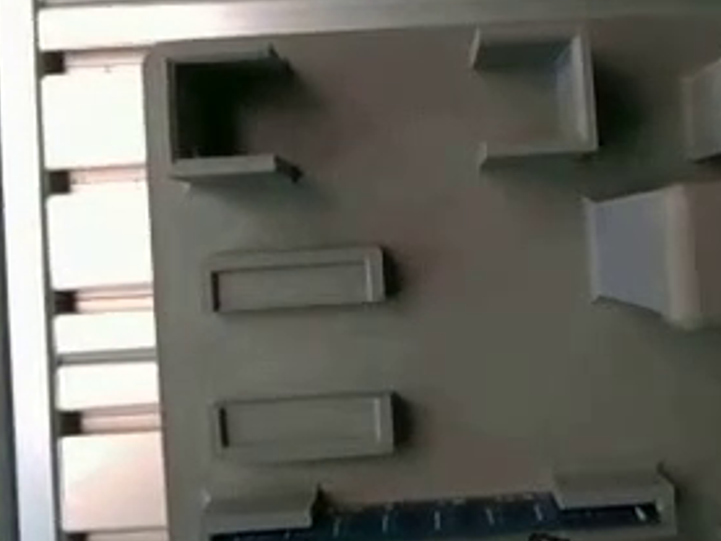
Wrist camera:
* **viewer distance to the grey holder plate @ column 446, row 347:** 33.6 centimeters
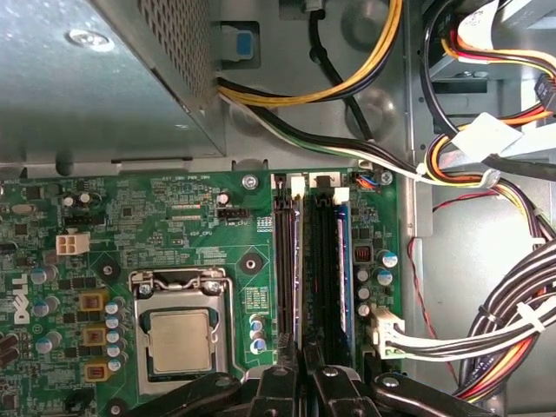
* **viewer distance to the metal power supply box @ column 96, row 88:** 7.4 centimeters
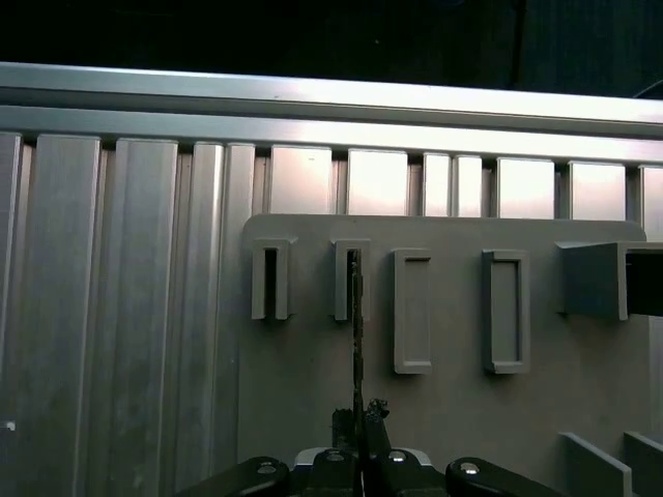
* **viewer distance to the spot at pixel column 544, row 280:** 20.6 centimeters
